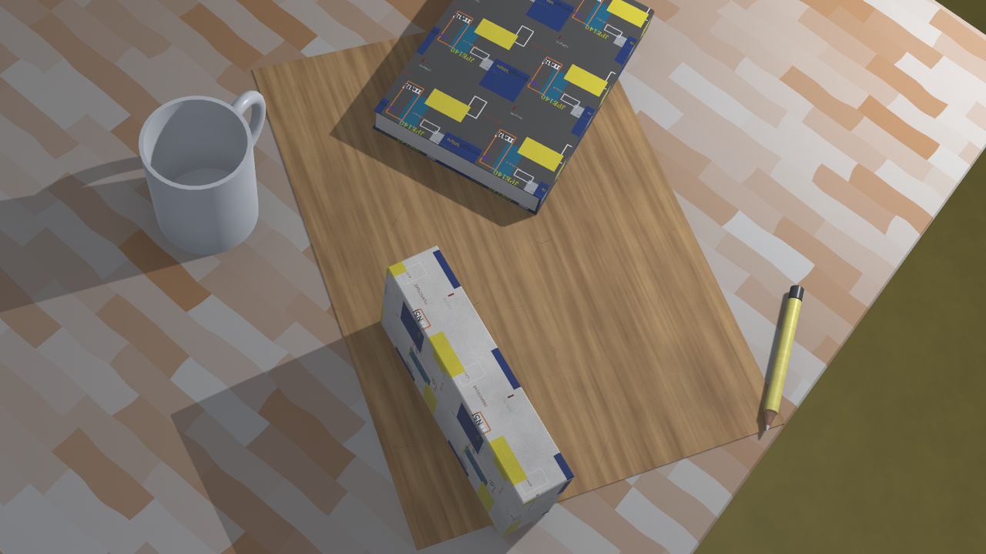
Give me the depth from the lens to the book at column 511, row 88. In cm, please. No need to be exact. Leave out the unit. 89
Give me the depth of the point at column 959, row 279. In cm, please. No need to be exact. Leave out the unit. 187
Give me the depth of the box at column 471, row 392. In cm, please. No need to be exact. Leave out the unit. 71
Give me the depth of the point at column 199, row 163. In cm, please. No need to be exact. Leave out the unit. 84
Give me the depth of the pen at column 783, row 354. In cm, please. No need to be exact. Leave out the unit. 84
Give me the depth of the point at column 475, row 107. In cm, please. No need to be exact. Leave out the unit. 88
